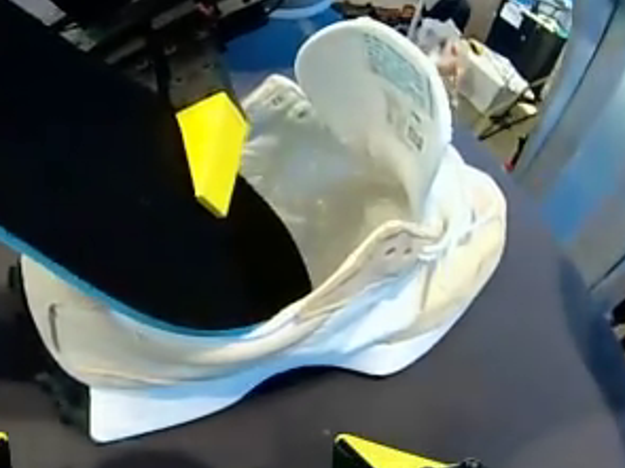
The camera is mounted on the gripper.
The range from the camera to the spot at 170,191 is 13.3 centimetres.
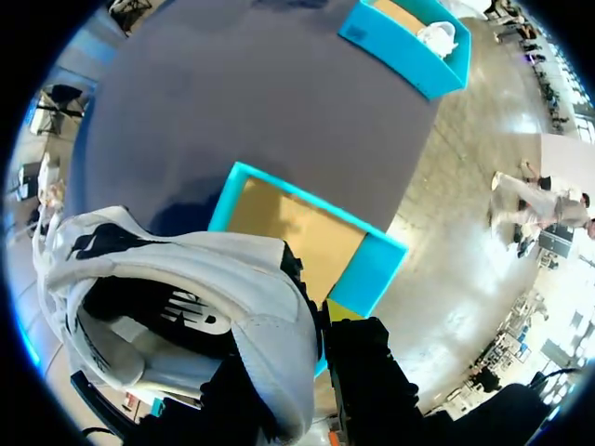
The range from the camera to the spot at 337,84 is 33.8 centimetres.
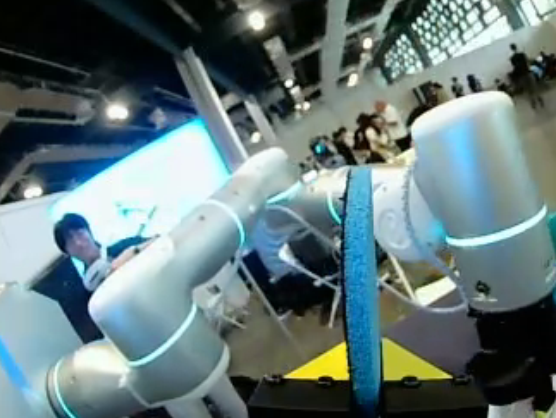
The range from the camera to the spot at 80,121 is 604.2 centimetres.
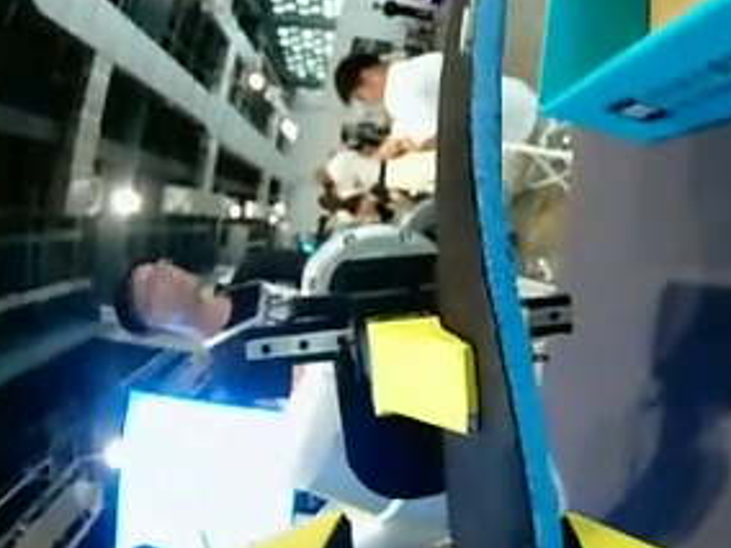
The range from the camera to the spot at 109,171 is 613.7 centimetres.
